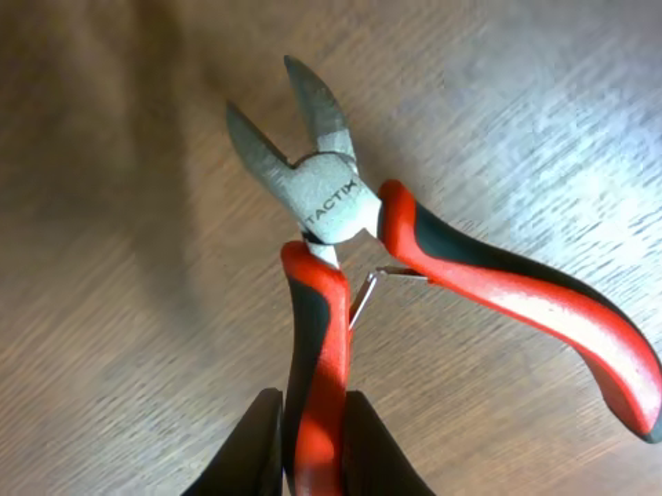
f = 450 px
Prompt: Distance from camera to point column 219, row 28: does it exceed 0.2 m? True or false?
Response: False

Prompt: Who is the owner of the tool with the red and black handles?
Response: The photo cannot show this.

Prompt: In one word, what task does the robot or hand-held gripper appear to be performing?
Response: Grasping

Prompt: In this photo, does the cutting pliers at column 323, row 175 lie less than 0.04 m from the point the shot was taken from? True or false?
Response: False

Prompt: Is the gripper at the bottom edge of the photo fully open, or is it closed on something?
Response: Closed on a handle.

